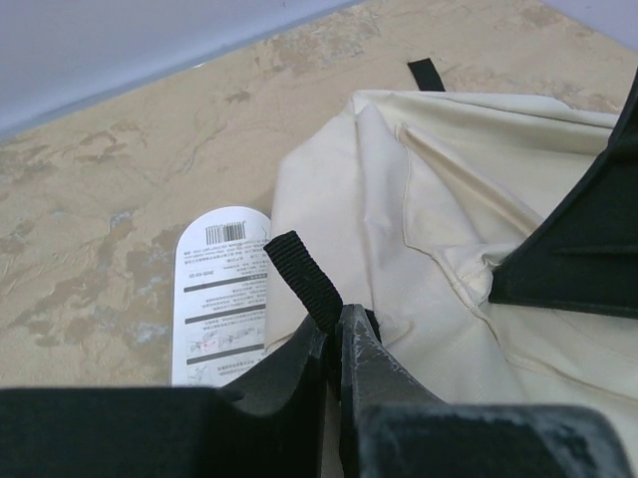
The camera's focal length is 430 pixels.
Out of the point at <564, 206> and the point at <138, 139>, closest to the camera is the point at <564, 206>.
The z-distance from the camera to the point at <479, 212> is 25.0 centimetres.
Comparing how far the point at <221, 212> and the point at <107, 378> are from the camera, the nearer is the point at <107, 378>.
The depth at the point at <104, 294> is 30.2 centimetres.
The distance between the camera and the point at <43, 259> comes out to 32.0 centimetres.
A string stretched from the point at <43, 259> to the point at <479, 212> would measure 29.9 centimetres.
